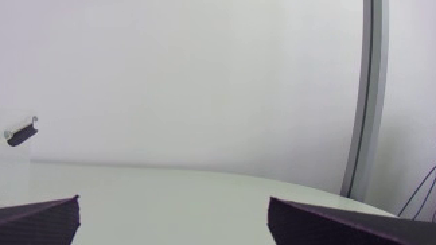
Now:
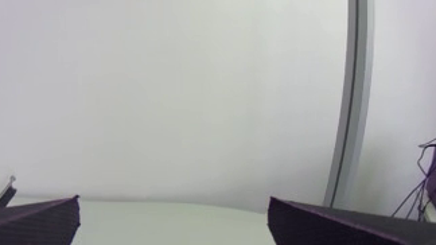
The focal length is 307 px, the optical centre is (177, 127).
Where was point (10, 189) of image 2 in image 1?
[31, 126]
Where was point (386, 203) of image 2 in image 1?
[407, 182]
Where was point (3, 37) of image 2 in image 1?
[29, 3]
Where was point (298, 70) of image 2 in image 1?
[316, 42]
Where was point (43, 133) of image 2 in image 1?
[65, 97]
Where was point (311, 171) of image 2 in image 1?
[333, 144]
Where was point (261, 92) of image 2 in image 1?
[281, 61]
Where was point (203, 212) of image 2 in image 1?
[225, 177]
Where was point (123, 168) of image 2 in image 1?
[144, 134]
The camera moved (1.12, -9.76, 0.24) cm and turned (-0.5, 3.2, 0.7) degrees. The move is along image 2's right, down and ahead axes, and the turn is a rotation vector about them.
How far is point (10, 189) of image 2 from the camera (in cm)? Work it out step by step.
In image 1: (31, 126)
Lens distortion: too large to triangulate
Estimated depth: about 41.9 cm
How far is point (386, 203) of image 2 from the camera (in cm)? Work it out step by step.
In image 1: (407, 182)
Lens distortion: too large to triangulate
Estimated depth: about 104.4 cm
